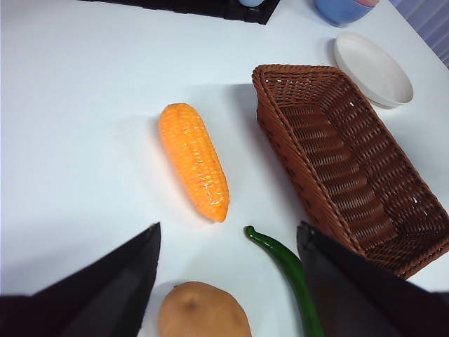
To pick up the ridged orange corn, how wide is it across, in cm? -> The breadth of the ridged orange corn is about 4.2 centimeters.
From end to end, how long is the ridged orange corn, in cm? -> Measured end to end, the ridged orange corn is approximately 13.3 centimeters.
